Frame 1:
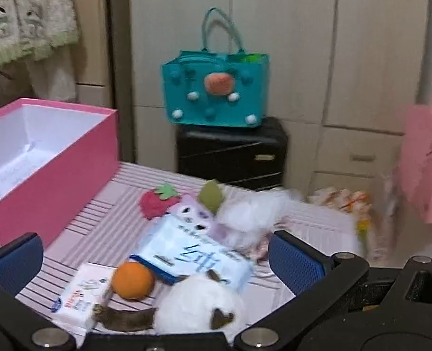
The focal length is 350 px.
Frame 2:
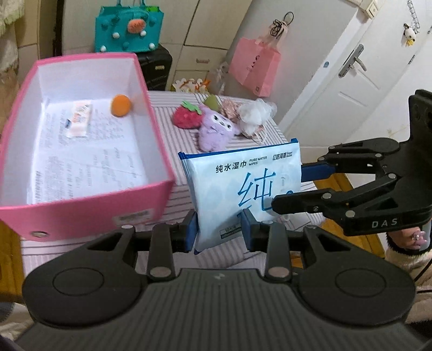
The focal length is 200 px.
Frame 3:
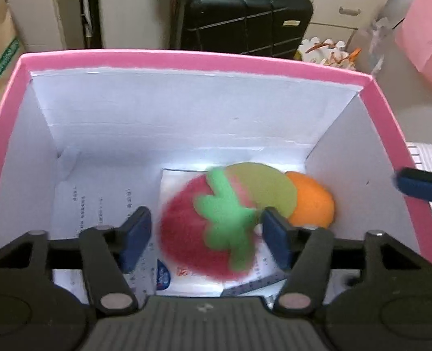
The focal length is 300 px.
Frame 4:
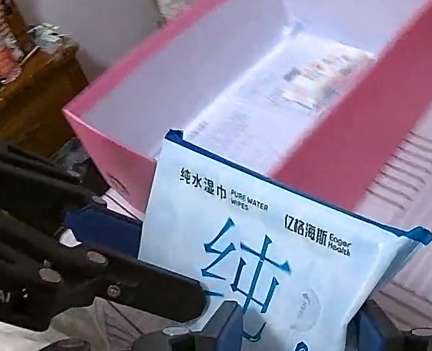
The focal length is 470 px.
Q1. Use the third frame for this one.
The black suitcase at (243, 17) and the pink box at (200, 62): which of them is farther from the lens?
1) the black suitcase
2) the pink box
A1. 1

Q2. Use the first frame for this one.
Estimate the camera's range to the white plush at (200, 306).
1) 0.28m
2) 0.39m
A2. 1

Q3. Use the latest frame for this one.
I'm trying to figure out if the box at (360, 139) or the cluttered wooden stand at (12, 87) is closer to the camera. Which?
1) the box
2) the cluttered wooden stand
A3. 1

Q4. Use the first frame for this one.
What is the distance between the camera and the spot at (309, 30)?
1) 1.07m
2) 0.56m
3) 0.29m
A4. 1

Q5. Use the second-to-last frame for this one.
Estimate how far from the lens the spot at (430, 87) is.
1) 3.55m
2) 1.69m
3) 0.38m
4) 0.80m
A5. 4

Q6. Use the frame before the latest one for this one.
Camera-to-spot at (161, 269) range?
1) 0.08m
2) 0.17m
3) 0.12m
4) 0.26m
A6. 2

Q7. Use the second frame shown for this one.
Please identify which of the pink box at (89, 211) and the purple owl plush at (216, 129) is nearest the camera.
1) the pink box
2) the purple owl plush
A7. 1

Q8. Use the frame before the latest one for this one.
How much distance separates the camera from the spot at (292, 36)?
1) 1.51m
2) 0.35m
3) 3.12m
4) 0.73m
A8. 4

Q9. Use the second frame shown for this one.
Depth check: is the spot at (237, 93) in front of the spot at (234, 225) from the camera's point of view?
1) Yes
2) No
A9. 2

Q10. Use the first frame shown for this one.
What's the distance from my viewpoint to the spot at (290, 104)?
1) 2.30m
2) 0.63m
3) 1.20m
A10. 3

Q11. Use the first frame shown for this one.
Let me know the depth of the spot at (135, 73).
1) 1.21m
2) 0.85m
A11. 1

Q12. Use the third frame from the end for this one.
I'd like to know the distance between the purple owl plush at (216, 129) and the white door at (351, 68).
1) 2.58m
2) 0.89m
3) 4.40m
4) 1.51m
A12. 2

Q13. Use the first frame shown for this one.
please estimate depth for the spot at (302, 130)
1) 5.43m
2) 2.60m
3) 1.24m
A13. 3

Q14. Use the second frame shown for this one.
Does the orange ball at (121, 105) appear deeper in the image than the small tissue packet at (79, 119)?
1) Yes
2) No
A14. 1

